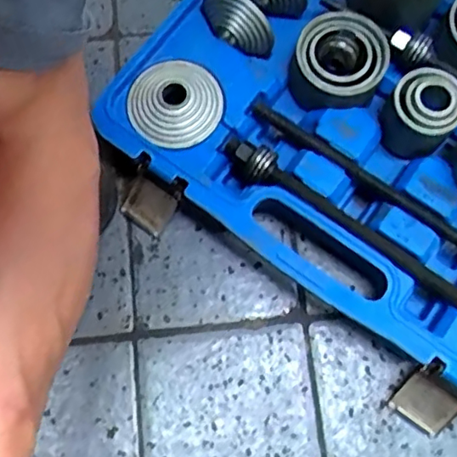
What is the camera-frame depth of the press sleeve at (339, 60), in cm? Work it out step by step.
Opposite edges: (290, 59), (390, 59)
Physical size across the view ≈ 9.3 cm
Apparent size = 390 - 290 = 100 px
Focal length ≈ 580 px
Depth = focal length * physical size / apparent size = 580 * 9.3 / 100 = 53.9 cm
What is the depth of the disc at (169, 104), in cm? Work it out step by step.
Opposite edges: (126, 104), (224, 104)
Physical size across the view ≈ 9.1 cm
Apparent size = 224 - 126 = 98 px
Depth = focal length * physical size / apparent size = 580 * 9.1 / 98 = 53.9 cm
